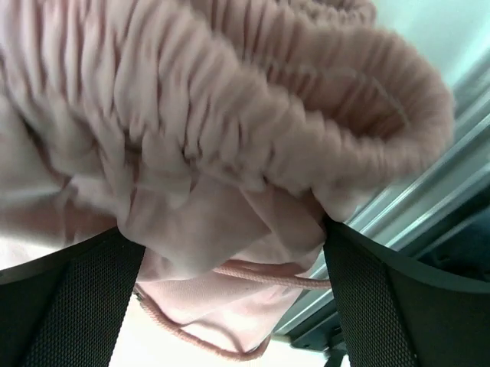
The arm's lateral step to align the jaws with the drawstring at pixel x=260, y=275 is 1.3 cm to the right.
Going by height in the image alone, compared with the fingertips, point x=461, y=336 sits lower.
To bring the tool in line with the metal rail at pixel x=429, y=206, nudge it right.
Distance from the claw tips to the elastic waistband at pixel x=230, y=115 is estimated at 7.9 cm.
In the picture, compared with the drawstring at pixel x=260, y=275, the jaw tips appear higher.
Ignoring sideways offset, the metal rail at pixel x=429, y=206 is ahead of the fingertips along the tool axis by 0.9 cm.
